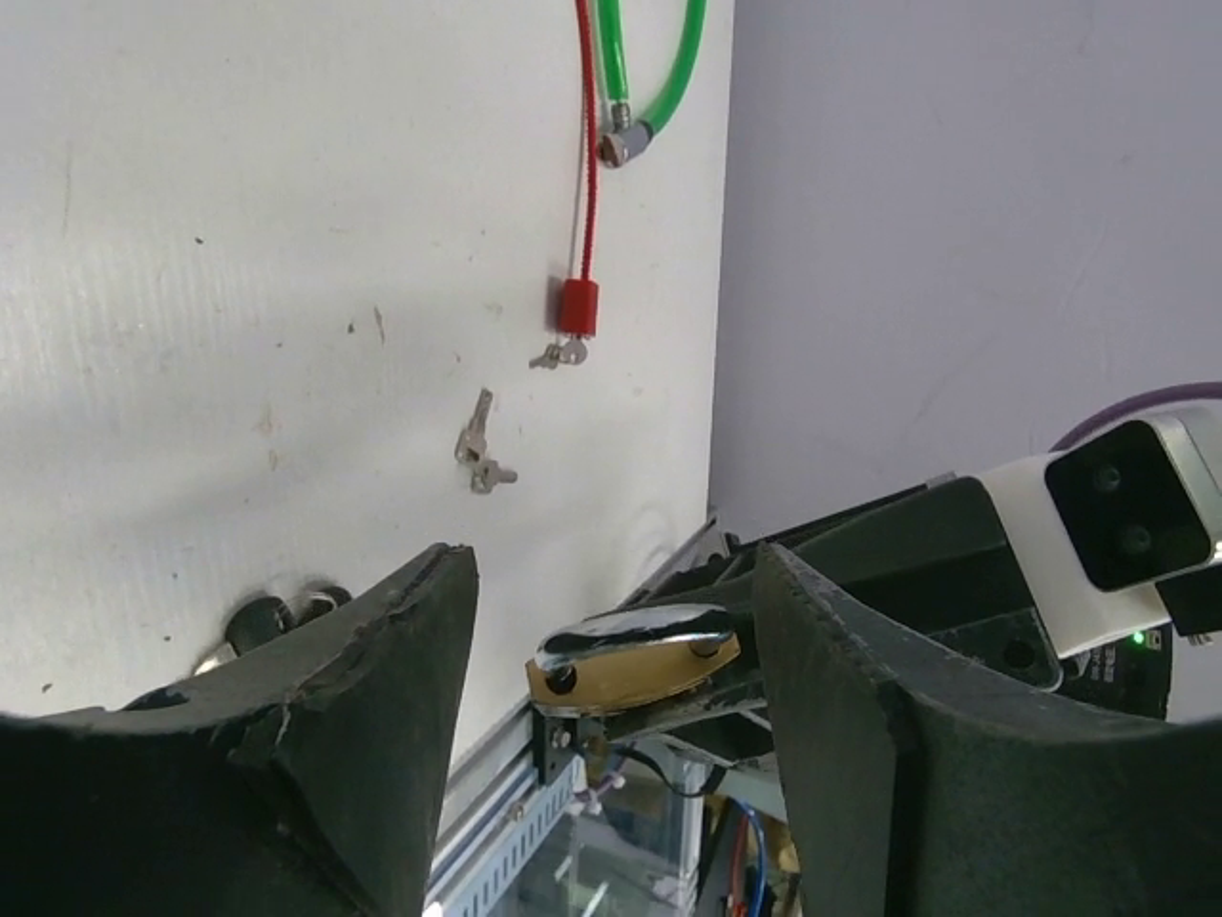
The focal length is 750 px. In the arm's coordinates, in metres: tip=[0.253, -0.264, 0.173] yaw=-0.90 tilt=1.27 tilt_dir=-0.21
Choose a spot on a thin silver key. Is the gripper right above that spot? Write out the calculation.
Thin silver key: at (472, 447)
Where the gripper would land: (100, 484)
Offset right in the picture ≈ 0.178 m
Offset up in the picture ≈ -0.021 m, ignoring height (the point only appears above the landing spot because of the viewpoint)
Picture right, in the arm's axes = (cos(yaw), sin(yaw)) = (cos(-0.90), sin(-0.90)) = (0.622, -0.783)
Picture up, in the arm's axes = (-sin(yaw), cos(yaw)) = (0.783, 0.622)
Move = offset right · picture right + offset up · picture up = 0.178 · (0.622, -0.783) + (-0.021) · (0.783, 0.622) = (0.094, -0.152) m
Goal = tip + move = (0.253, -0.264) + (0.094, -0.152) = (0.347, -0.416) m
Length of the move = √(0.094² + (-0.152)²) = 0.179 m
Lined up (within 0.02 m)? 0.179 ≥ 0.02, so no
